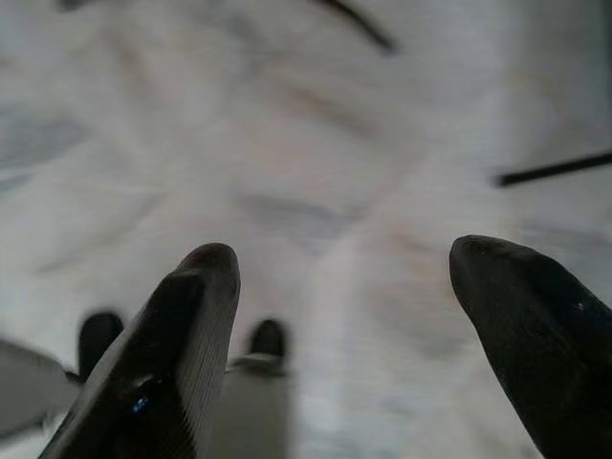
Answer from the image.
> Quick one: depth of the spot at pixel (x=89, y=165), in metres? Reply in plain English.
Relative to the camera, the spot at pixel (x=89, y=165) sits at a depth of 0.727 metres.
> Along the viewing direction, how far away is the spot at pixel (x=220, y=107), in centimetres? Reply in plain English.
The spot at pixel (x=220, y=107) has a depth from the camera of 74.2 centimetres.
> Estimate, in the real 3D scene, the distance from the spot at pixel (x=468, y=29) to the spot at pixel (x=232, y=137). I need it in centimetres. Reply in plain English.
The distance separating the spot at pixel (x=468, y=29) and the spot at pixel (x=232, y=137) is roughly 53.4 centimetres.
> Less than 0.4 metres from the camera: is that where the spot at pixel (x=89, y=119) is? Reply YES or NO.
NO
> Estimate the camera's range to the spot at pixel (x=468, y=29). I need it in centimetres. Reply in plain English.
The spot at pixel (x=468, y=29) appears at a camera distance of 79.0 centimetres.
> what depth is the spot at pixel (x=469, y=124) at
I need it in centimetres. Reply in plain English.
The range from the camera to the spot at pixel (x=469, y=124) is 75.8 centimetres.
